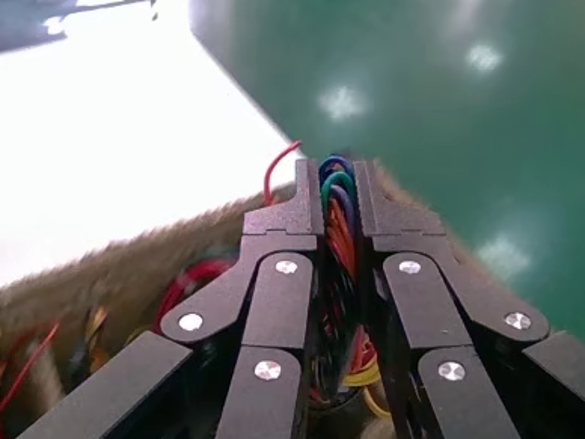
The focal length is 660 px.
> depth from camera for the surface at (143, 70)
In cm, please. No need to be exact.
102 centimeters, roughly.
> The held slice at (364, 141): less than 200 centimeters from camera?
The camera can't see the held slice from here.
